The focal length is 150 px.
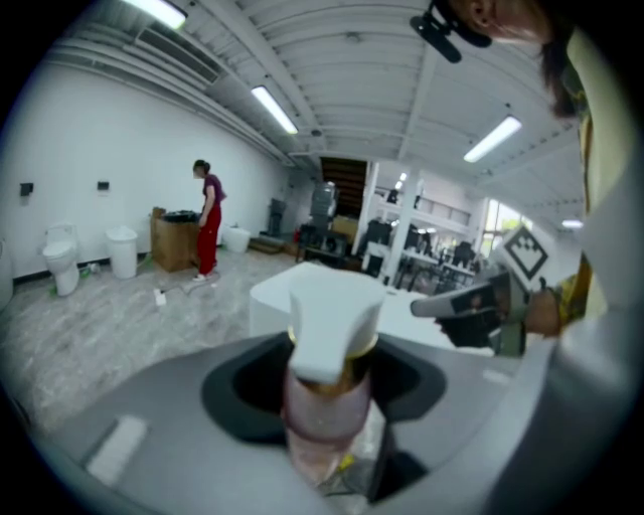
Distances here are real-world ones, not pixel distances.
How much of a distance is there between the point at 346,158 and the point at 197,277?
3.741 meters

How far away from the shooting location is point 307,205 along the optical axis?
5327 mm

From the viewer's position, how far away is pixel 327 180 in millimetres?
4113

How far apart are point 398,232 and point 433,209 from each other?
6370 mm

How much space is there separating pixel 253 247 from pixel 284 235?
1.415 metres

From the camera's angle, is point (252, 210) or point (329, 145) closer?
point (329, 145)

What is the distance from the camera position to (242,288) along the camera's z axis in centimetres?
166.0

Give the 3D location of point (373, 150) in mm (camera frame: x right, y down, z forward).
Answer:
(1102, -2364, 2815)

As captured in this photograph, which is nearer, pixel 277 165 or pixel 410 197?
pixel 410 197

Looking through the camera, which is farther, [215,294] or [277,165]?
[277,165]

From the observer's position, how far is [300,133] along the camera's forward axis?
2.754 metres

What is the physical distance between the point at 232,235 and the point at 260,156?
215.5 cm

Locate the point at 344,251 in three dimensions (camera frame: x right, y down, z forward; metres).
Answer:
(0.463, -0.137, 3.271)

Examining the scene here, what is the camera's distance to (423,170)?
261.7cm

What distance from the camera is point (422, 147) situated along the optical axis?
2191 millimetres

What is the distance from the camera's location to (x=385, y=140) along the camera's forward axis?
7.920 feet

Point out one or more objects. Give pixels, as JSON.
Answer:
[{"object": "bottle", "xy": [324, 415]}]

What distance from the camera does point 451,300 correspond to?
0.136 meters
